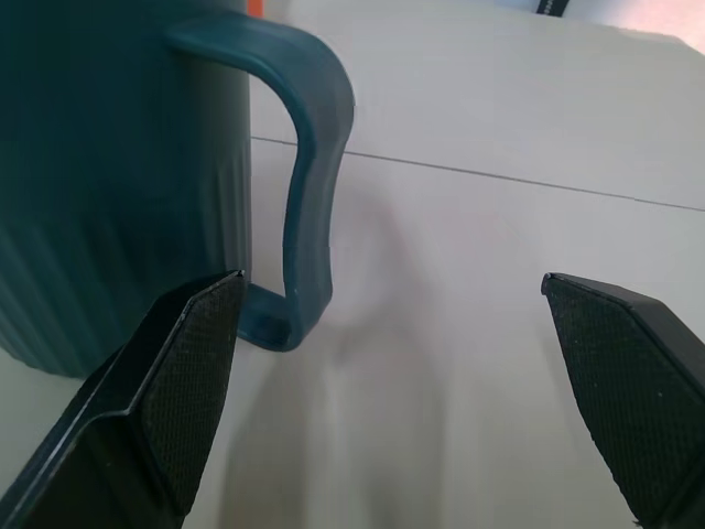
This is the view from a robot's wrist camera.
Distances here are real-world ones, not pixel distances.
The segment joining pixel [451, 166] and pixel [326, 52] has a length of 16 cm.
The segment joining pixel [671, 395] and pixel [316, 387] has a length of 8 cm.
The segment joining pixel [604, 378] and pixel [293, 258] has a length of 6 cm.
